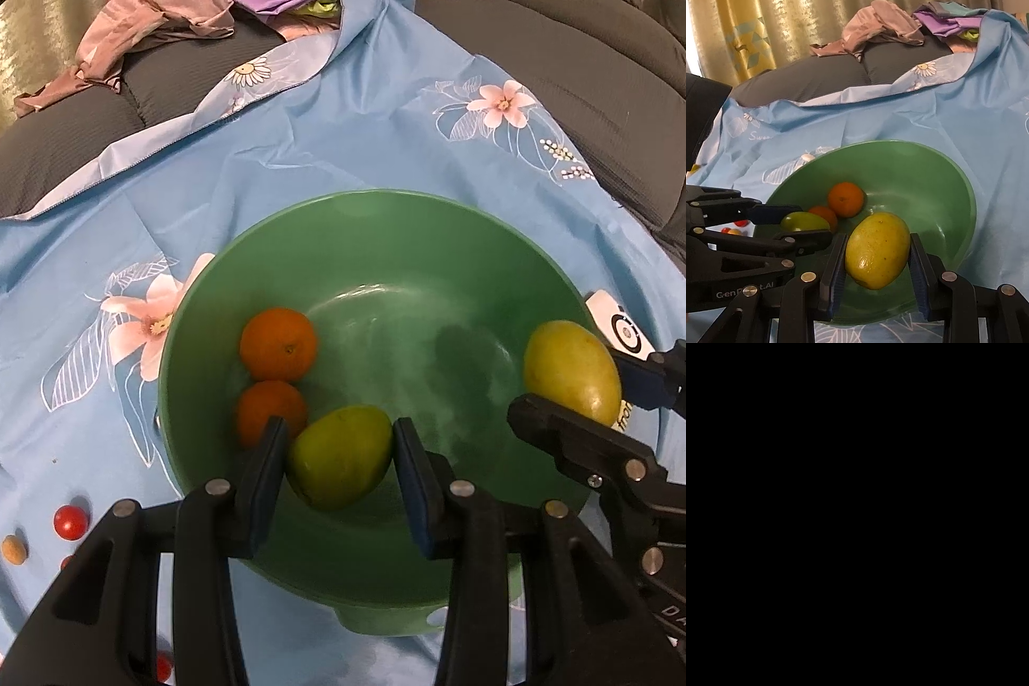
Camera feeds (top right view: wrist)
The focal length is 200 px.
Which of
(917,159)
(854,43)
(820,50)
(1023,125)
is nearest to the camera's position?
(917,159)

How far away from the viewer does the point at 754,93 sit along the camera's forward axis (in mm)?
572

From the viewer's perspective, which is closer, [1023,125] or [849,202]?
[849,202]

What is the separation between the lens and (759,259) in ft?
0.289

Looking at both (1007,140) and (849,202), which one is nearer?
(849,202)

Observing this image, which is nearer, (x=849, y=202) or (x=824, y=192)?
(x=849, y=202)

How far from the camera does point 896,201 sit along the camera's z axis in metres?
0.245

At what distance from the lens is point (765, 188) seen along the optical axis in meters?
0.353

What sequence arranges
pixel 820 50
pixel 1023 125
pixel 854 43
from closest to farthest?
pixel 1023 125 < pixel 854 43 < pixel 820 50

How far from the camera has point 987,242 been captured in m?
0.175

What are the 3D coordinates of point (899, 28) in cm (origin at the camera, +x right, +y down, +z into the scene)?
(10.5, -41.3, 45.9)

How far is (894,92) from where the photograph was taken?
0.511m

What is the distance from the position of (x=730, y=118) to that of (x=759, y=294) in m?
0.694

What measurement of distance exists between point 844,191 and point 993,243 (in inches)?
7.35

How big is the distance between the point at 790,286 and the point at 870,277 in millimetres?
38

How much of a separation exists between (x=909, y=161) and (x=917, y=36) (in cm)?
46.6

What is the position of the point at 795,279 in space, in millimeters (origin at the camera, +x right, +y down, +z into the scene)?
(-27, 44, 73)

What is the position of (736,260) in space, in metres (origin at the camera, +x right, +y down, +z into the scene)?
(-0.061, 0.041, 0.078)

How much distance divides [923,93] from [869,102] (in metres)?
0.153

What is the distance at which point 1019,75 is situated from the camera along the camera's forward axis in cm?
37.3

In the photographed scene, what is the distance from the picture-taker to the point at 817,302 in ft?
0.214

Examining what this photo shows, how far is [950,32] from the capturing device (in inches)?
16.90

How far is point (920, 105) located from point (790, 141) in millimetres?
341
